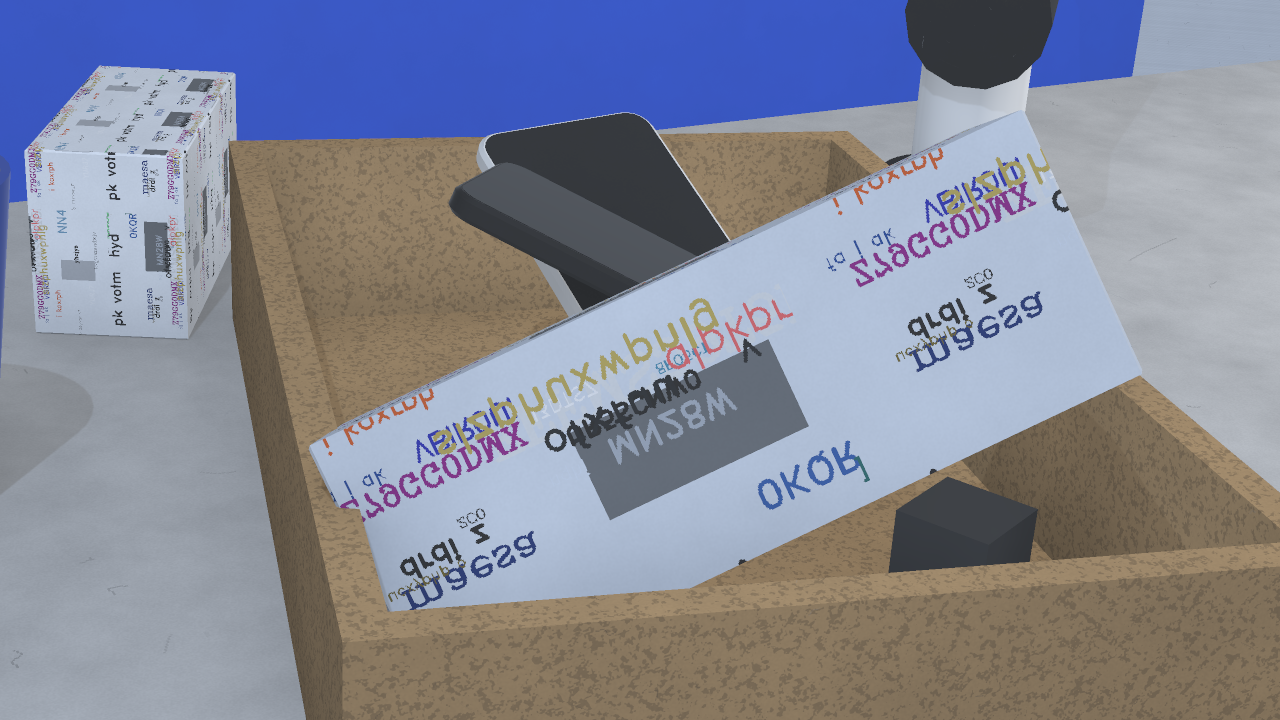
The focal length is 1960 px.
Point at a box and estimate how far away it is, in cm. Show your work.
Pixel: (743, 390)
Endpoints: (663, 273), (789, 540)
Span in the image = sqrt((789 - 663)**2 + (540 - 273)**2) = 295 px
Physical span ~ 7.5 cm
Distance = focal length * physical span / span in the image = 1960 * 7.5 / 295 = 49.8 cm
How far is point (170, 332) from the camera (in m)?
0.775
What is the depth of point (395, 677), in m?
0.443
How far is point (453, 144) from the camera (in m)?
0.786
